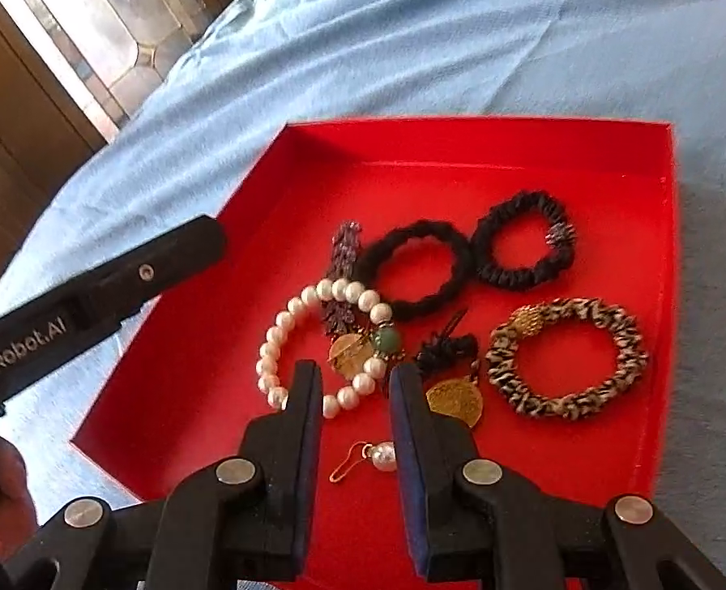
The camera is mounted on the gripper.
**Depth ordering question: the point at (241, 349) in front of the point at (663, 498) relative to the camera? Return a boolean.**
False

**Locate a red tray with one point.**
(522, 149)

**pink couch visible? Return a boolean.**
False

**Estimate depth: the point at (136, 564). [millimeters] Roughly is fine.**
Estimated at 65 mm.

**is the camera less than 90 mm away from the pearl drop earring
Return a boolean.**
False

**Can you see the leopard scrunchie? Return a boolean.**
True

